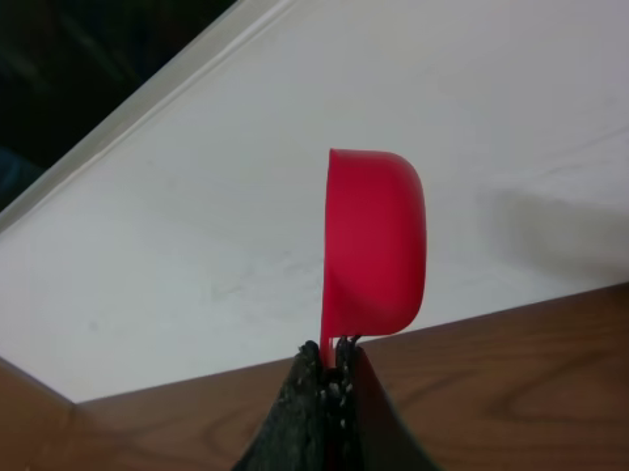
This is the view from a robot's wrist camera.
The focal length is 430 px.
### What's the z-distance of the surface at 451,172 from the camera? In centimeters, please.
About 35.3 centimeters.

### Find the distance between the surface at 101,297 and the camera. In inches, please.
About 24.3 inches.

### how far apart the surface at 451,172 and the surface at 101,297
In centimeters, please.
About 51.8 centimeters.

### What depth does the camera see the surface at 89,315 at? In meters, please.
About 0.661 meters.

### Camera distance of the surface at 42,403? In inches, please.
About 35.4 inches.

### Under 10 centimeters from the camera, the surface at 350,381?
Yes.

